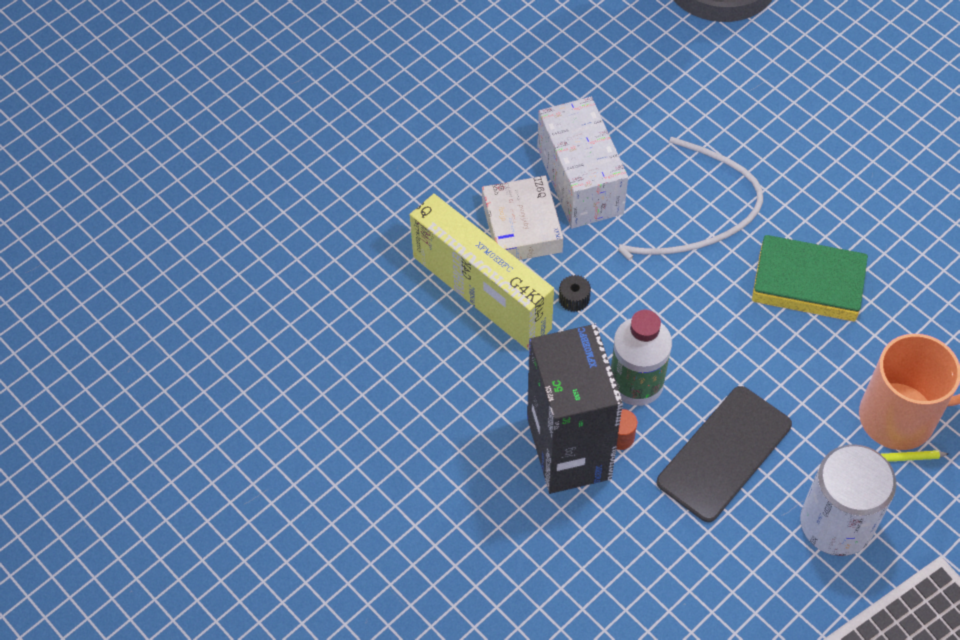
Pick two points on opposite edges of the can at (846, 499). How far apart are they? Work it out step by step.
Real size ~ 7.1 cm
Edges: (813, 483), (882, 517)
Size in pixels = sqrt((882 - 813)**2 + (517 - 483)**2) = 77 px
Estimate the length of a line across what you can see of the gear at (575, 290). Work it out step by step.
Real size ~ 4.1 cm
Edges: (575, 275), (575, 312)
Size in pixels = 312 - 275 = 37 px
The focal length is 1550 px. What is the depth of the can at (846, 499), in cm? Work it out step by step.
Distance = focal length * real size / size in pixels = 1550 * 7.1 / 77 = 142.9 cm
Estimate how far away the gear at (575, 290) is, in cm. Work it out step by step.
Distance = focal length * real size / size in pixels = 1550 * 4.1 / 37 = 171.8 cm
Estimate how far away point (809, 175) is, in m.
1.788
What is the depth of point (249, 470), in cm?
160.7
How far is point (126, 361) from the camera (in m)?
1.674
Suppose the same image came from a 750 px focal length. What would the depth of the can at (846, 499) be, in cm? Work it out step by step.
Distance = focal length * real size / size in pixels = 750 * 7.1 / 77 = 69.2 cm
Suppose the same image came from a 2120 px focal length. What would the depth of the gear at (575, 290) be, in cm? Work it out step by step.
Distance = focal length * real size / size in pixels = 2120 * 4.1 / 37 = 234.9 cm
